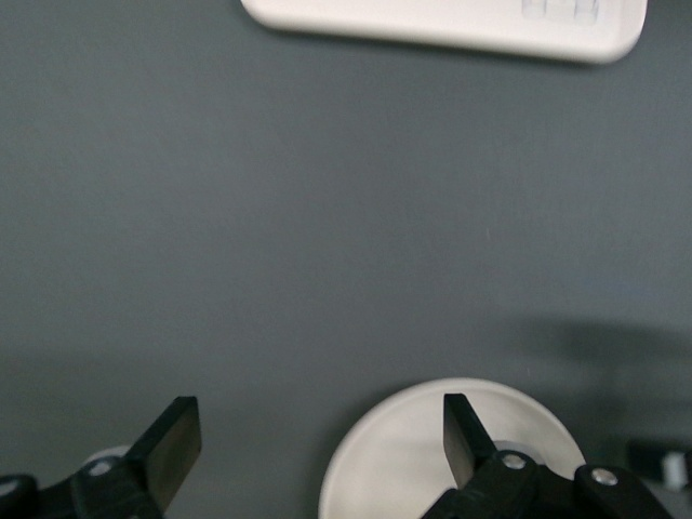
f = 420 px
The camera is 32 centimeters above the table.
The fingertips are 16 centimeters off the table.
